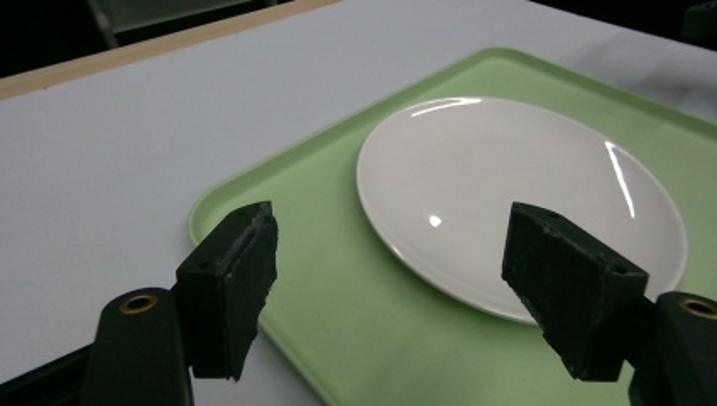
<question>Next: depth of the spot at pixel (523, 110) minus depth of the spot at pixel (217, 244). Answer in millimetres.</question>
<answer>approximately 229 mm</answer>
<question>Next: depth of the spot at pixel (318, 58) minus depth of the spot at pixel (31, 327). Answer in millimetres.</question>
<answer>approximately 209 mm</answer>
<question>Next: depth of the spot at pixel (575, 131) minus depth of the spot at pixel (565, 274). Answer in millimetres.</question>
<answer>approximately 211 mm</answer>
<question>Distance, the spot at pixel (618, 323) to the spot at pixel (318, 58) (millimetres)?</question>
<answer>approximately 386 mm</answer>
<question>Would the spot at pixel (618, 323) be more than 100 mm from the camera in this shot? Reply YES or NO.</question>
<answer>NO</answer>
